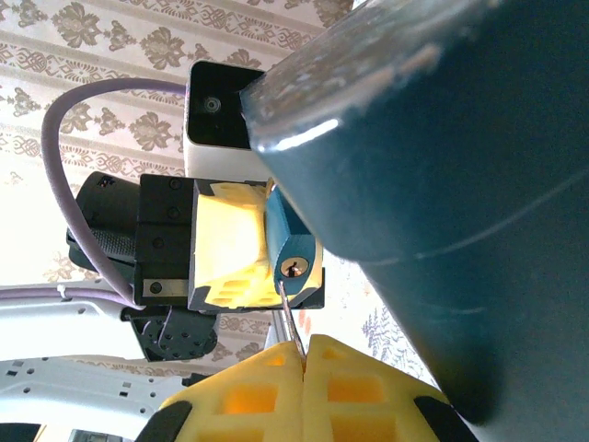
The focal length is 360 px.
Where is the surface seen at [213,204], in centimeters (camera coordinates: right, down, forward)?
(-3.1, -0.6, 13.4)

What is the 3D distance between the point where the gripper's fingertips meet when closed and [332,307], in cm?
32.3

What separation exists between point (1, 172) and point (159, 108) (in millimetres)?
293

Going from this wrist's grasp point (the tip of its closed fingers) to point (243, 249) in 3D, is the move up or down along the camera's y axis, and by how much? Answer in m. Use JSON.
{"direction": "up", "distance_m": 0.026}

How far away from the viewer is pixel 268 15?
24.34 inches

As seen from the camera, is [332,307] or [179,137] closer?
[332,307]

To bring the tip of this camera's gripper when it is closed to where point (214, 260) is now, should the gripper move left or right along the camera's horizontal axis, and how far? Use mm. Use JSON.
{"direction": "left", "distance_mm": 31}

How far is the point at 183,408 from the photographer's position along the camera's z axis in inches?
2.43

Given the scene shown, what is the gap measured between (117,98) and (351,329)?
1.806 ft

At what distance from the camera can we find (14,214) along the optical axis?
24.97 inches

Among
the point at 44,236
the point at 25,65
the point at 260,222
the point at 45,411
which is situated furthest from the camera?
the point at 44,236

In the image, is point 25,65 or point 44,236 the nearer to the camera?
point 25,65

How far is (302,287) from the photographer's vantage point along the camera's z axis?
0.373 feet

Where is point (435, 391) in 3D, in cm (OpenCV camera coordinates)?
(2.6, 3.1, 6.5)

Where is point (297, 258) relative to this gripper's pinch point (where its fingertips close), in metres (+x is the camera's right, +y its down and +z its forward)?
(-0.001, -0.025, 0.011)

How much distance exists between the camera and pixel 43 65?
58.6 centimetres

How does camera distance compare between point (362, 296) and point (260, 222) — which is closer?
point (260, 222)

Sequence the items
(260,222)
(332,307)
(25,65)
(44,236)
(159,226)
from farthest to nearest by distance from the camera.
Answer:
(44,236) → (25,65) → (332,307) → (159,226) → (260,222)

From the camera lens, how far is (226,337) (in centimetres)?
75.8

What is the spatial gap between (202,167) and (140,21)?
0.541 m

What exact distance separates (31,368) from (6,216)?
1.515 feet

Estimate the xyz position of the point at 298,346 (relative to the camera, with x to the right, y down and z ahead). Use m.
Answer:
(0.000, 0.030, 0.085)

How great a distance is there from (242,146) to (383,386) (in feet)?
0.474

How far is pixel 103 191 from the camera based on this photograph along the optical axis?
253 millimetres

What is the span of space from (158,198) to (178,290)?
0.051 meters

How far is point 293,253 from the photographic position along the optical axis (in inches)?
4.06

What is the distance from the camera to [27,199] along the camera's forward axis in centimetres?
63.1
